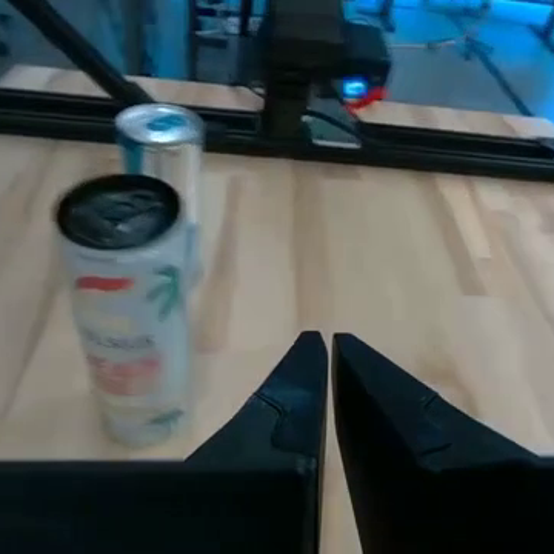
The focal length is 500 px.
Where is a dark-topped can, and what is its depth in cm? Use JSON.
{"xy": [120, 222], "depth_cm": 21.1}
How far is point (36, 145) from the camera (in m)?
0.534
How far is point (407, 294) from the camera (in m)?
0.423
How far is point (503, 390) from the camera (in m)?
0.361
